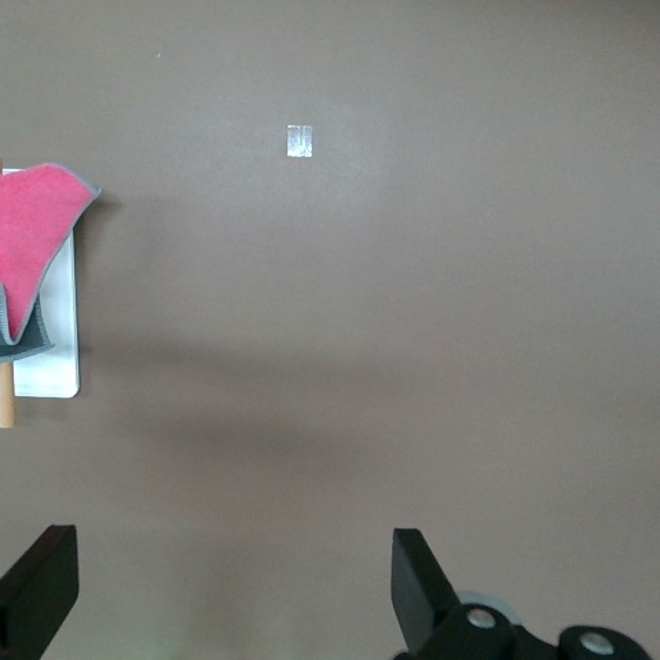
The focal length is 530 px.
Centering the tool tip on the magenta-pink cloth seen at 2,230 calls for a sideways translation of 219 mm to the left.
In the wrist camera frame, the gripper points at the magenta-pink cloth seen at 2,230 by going up.
